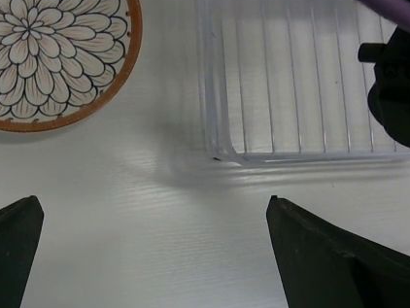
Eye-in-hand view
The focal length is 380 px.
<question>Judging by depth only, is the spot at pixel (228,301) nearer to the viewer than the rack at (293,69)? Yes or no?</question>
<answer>yes</answer>
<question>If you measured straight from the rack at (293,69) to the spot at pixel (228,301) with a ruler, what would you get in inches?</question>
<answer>10.0 in</answer>
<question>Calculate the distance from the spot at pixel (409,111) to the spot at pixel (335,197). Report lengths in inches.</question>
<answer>9.4 in</answer>
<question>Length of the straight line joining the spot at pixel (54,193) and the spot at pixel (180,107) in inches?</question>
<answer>5.7 in</answer>
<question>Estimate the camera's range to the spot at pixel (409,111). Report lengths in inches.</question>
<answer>7.7 in</answer>
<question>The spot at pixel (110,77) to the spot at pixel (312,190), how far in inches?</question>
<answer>9.4 in</answer>
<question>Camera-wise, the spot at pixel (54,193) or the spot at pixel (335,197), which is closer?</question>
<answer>the spot at pixel (54,193)</answer>
